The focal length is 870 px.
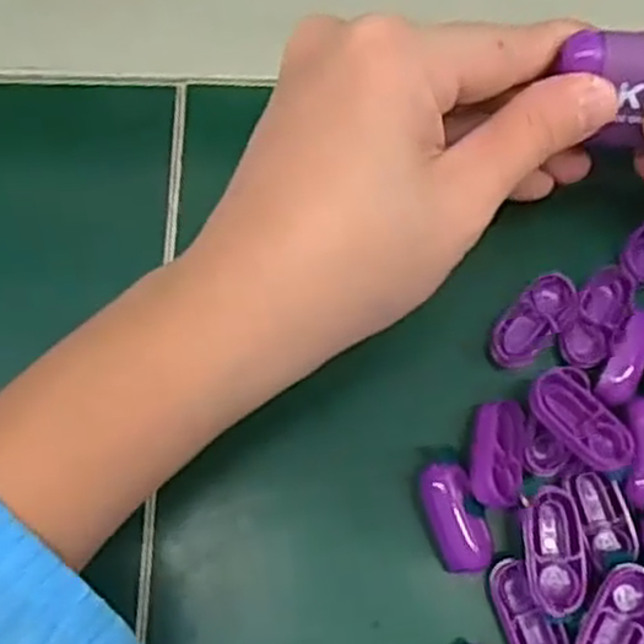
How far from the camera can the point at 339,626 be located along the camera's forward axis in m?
0.266

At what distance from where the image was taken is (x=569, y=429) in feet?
0.827

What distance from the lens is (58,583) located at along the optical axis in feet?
0.662

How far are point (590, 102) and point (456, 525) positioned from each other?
0.404 feet

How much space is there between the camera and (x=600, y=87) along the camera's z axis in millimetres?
221

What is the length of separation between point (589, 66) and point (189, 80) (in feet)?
0.465

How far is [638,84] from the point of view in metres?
0.225

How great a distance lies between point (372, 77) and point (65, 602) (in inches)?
5.49

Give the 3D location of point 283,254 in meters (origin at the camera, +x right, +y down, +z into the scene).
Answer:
(-0.009, -0.016, 0.201)

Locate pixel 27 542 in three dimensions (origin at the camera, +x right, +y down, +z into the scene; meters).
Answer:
(-0.067, 0.050, 0.198)

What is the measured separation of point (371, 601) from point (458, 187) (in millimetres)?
132

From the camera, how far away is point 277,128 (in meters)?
0.211

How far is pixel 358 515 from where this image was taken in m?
0.274

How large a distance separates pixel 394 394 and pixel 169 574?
9.0 cm

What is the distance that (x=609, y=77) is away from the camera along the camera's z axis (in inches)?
8.80

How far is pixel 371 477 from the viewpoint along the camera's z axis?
0.277m

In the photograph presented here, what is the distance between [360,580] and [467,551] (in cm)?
3.8

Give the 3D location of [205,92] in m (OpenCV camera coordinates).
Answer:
(-0.040, -0.080, 0.304)
